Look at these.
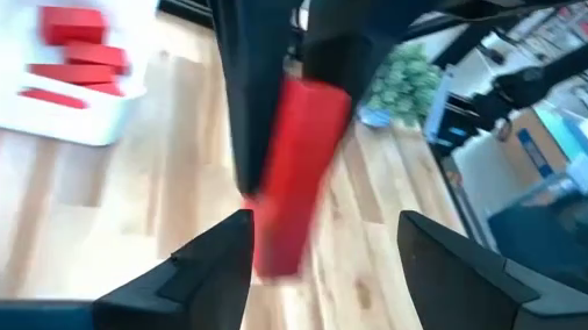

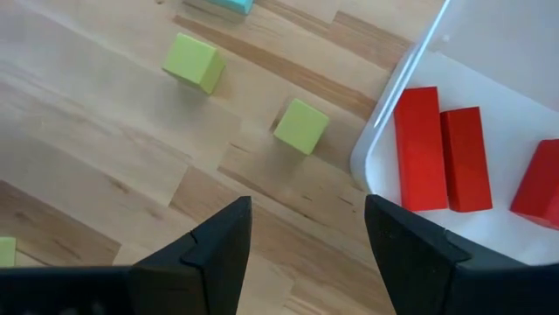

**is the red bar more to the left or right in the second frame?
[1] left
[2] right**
2

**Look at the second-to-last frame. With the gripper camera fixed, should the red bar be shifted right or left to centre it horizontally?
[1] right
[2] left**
1

